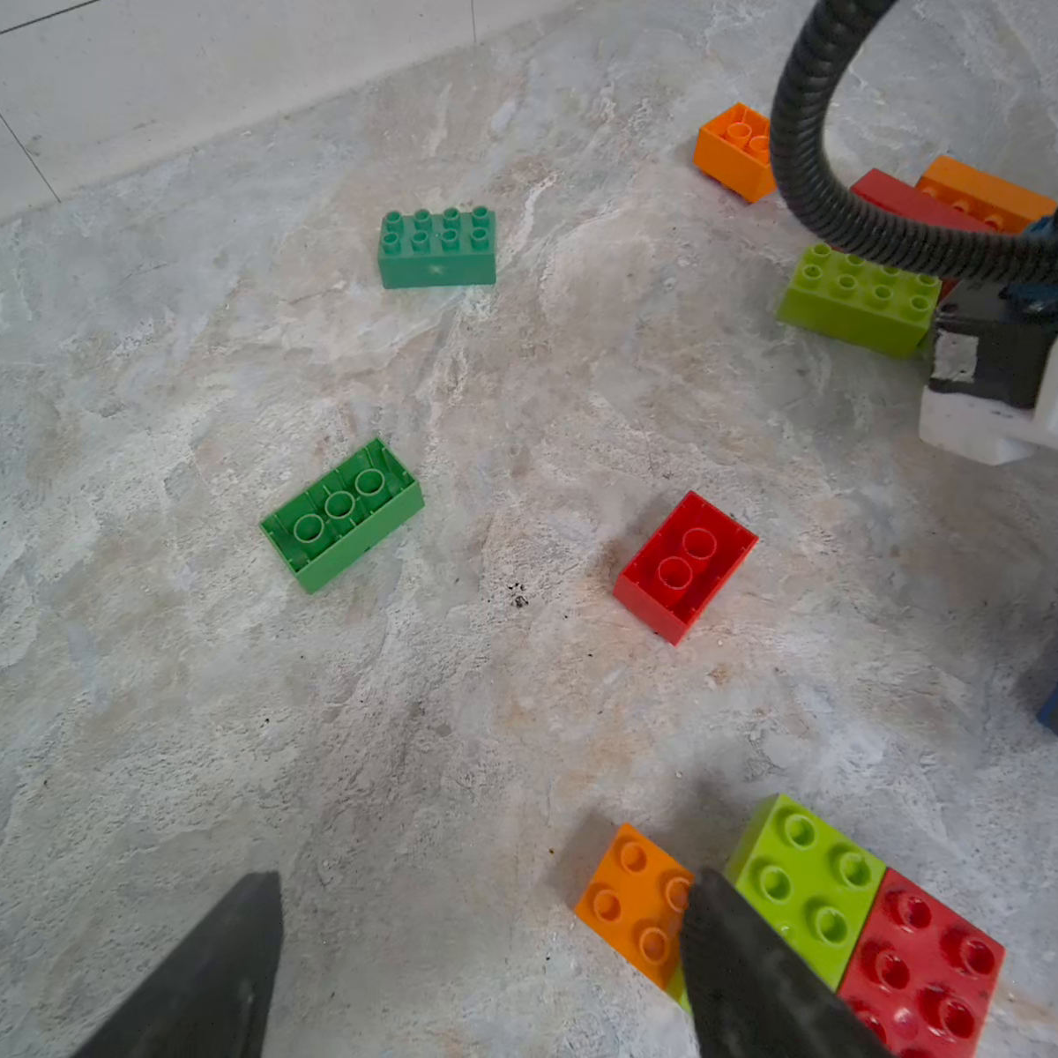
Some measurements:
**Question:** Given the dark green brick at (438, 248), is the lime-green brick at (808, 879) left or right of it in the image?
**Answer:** Right

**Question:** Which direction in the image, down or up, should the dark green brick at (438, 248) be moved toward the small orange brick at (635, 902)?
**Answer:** Down

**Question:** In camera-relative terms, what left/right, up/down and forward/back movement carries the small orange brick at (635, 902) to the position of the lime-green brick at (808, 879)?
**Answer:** Right: 4.4 centimetres / up: 1.5 centimetres / back: 1.7 centimetres

